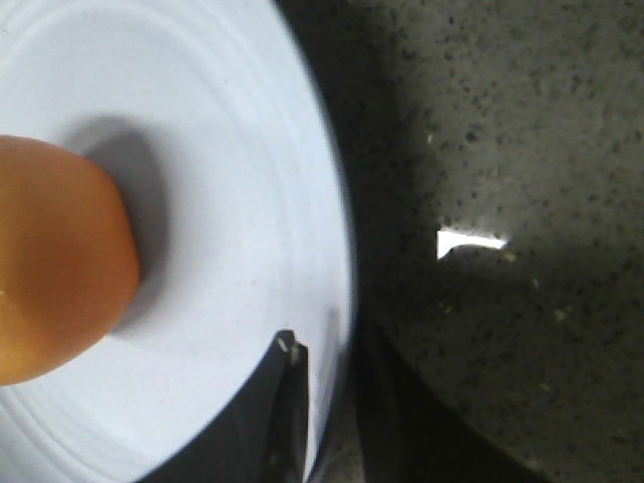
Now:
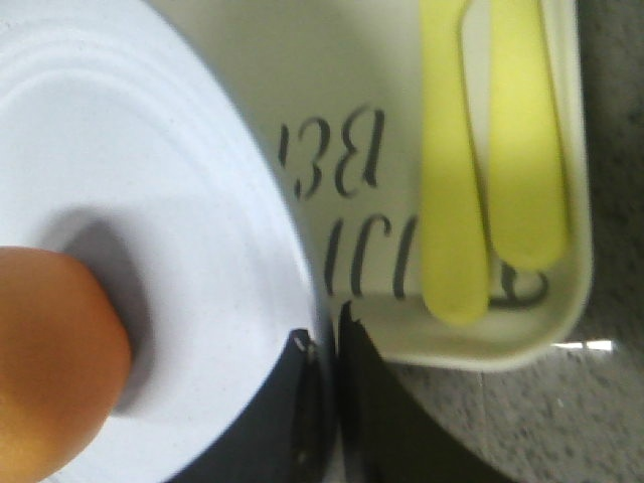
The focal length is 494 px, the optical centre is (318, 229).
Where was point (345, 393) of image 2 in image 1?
on the gripper
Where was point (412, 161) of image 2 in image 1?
out of view
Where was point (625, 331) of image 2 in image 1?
out of view
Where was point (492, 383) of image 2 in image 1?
out of view
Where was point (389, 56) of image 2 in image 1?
out of view
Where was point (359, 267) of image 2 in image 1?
out of view
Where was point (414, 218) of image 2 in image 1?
out of view
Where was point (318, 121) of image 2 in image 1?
out of view
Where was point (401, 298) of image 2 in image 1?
out of view
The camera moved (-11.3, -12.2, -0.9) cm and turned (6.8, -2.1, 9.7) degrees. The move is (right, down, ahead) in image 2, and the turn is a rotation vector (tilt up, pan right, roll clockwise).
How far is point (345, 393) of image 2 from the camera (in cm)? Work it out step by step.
Match in image 1: it moves with the camera, so can't triangulate
Depth by eye ≈ 8.9 cm
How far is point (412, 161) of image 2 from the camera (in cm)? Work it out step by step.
Match in image 1: out of view, so can't triangulate
Depth by eye ≈ 17.6 cm
